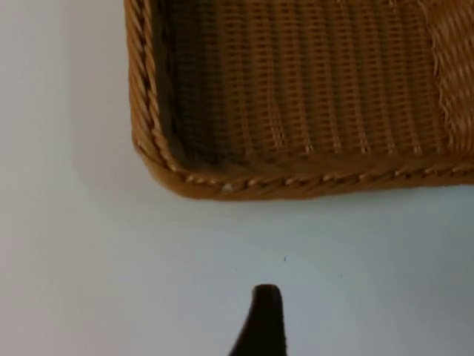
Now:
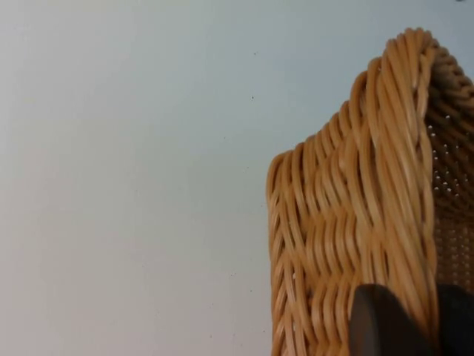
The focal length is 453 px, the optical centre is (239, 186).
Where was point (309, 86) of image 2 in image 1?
out of view
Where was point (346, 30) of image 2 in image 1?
out of view
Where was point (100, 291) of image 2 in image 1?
[0, 88]
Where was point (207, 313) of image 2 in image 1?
[108, 88]
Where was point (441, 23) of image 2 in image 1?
out of view
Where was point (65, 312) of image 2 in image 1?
out of view
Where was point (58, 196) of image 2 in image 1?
out of view
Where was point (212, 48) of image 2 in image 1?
out of view
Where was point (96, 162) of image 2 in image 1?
out of view
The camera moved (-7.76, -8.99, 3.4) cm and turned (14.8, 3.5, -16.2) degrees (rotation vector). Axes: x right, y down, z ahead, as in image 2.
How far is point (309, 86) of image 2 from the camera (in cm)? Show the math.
Match in image 1: out of view, so can't triangulate
Depth by eye: about 38.4 cm
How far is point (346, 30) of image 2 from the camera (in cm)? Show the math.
Match in image 1: out of view, so can't triangulate
Depth by eye: about 42.8 cm
